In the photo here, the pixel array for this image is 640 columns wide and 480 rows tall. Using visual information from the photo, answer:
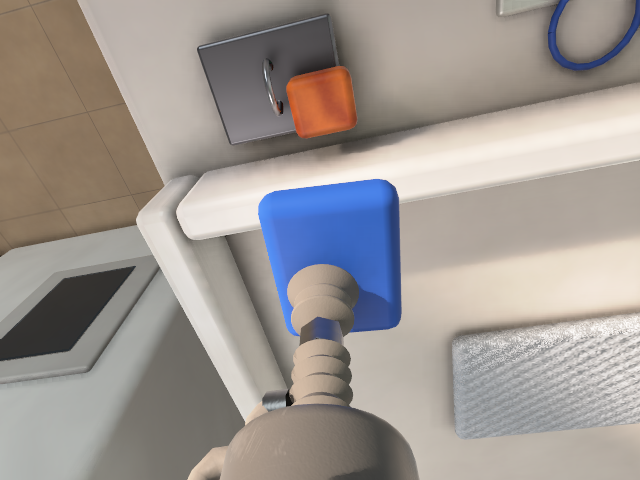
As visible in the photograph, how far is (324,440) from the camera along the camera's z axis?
61 mm

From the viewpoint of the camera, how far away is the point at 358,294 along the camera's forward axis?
12.3cm

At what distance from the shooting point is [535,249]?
17.10 inches

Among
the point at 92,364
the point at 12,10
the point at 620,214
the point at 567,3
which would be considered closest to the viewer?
the point at 567,3

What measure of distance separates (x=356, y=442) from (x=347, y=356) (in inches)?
1.44

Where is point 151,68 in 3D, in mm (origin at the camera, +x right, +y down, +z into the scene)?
(-160, -162, 338)

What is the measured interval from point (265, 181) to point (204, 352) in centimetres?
86.2

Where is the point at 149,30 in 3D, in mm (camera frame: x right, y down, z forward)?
(-154, -189, 322)

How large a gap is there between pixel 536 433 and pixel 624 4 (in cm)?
65.1

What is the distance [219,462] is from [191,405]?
980mm

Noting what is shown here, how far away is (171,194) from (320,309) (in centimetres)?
28.9

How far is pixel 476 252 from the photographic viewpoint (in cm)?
43.8

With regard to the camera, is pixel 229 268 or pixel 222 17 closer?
pixel 222 17

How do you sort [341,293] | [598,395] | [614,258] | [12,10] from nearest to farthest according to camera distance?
1. [341,293]
2. [614,258]
3. [598,395]
4. [12,10]

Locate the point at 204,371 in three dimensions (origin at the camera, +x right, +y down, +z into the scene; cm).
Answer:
(-33.1, 37.7, 102.1)

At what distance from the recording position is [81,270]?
1.174 meters

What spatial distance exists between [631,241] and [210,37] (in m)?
0.516

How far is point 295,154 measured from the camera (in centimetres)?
37.2

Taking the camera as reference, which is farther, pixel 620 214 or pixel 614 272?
pixel 614 272

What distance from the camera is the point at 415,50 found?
12.81 inches

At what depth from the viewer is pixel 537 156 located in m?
0.283

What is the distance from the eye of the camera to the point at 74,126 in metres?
1.274

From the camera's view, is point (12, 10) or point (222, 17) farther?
point (12, 10)
